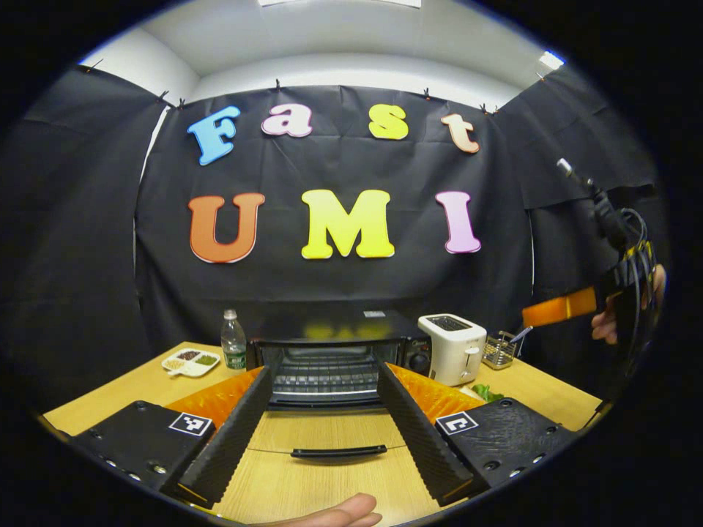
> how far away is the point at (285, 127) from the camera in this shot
Maybe 31.6 inches.
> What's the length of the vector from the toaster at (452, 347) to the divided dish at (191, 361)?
Around 25.9 inches.
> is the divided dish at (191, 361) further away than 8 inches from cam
yes
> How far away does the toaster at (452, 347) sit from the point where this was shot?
I'd estimate 16.8 inches.
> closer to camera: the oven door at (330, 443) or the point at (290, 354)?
The oven door at (330, 443) is the nearer one.
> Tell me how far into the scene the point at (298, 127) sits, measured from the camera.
Maybe 32.2 inches.
